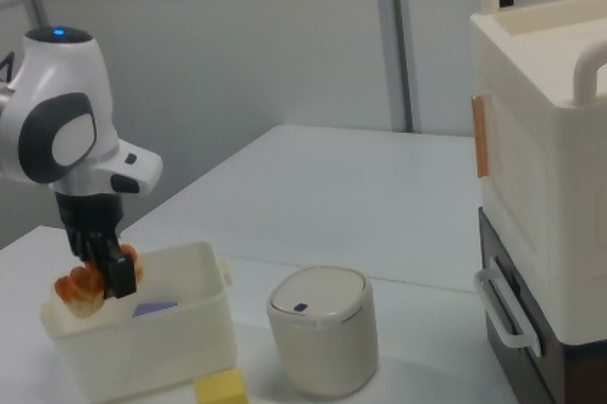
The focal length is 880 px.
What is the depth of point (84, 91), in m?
0.945
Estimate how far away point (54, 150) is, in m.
0.899
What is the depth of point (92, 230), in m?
1.062
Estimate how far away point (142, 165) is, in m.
1.032
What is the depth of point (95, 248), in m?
1.097
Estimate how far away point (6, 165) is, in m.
0.899
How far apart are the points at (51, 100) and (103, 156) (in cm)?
11.6
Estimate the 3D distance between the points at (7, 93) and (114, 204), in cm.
20.1
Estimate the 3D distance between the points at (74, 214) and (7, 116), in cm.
18.5
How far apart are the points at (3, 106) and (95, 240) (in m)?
0.234
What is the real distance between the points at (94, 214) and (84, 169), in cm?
6.5
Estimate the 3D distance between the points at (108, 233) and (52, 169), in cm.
17.0
